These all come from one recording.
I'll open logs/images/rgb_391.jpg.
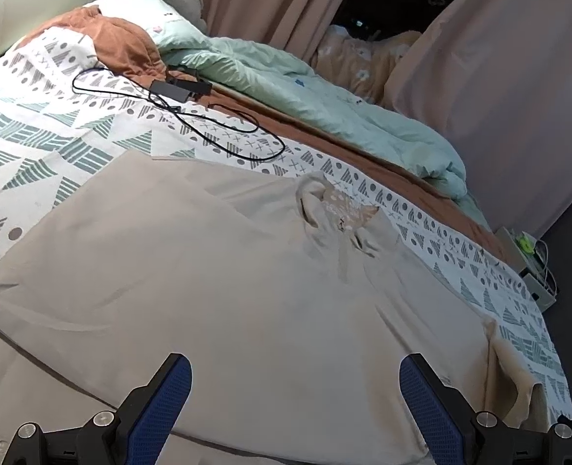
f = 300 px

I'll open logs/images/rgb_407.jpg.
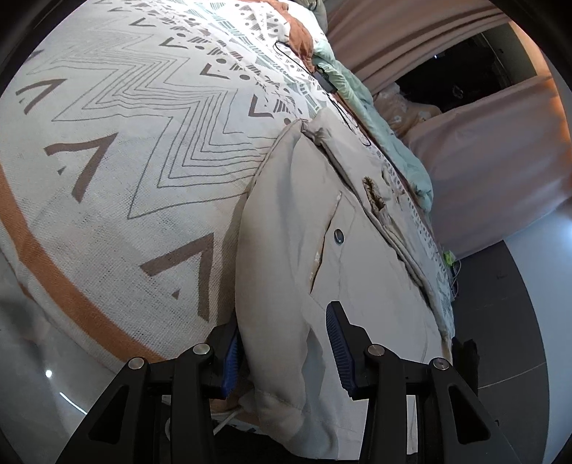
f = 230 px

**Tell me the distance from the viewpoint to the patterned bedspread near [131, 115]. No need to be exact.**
0.10 meters

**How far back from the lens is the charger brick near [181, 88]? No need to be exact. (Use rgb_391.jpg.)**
0.56 meters

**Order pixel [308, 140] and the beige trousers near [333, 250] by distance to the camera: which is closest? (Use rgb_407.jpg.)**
The beige trousers near [333, 250]

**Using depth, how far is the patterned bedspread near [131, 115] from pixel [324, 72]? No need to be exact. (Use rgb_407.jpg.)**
1.03 meters

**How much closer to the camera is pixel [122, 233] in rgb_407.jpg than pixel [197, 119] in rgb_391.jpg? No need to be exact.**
0.45 meters

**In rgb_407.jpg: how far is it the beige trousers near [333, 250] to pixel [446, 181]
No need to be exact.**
1.75 meters

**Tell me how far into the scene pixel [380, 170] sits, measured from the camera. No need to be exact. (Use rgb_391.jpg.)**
0.75 meters

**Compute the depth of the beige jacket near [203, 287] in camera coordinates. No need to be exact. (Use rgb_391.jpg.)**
0.25 meters

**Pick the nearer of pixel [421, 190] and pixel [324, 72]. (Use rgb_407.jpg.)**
Pixel [324, 72]

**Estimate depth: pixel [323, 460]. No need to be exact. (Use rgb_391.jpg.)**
0.17 meters

